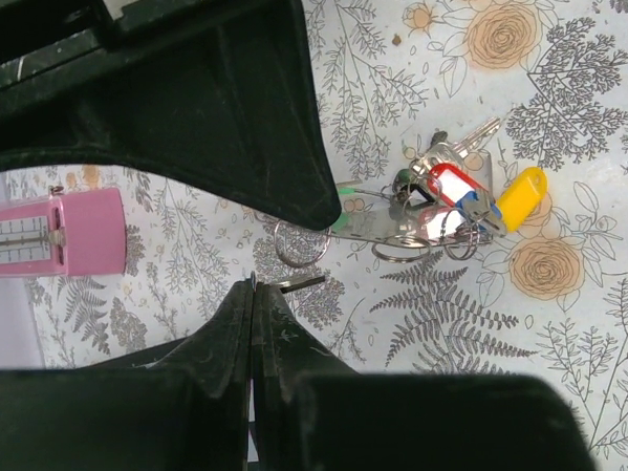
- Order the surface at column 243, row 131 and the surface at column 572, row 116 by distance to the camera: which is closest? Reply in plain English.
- That's the surface at column 243, row 131.
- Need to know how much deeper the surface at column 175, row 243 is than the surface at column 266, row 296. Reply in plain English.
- 31 cm.
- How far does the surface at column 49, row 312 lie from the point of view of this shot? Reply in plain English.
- Roughly 55 cm from the viewpoint.
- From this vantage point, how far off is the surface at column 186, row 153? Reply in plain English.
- 13 cm from the camera.
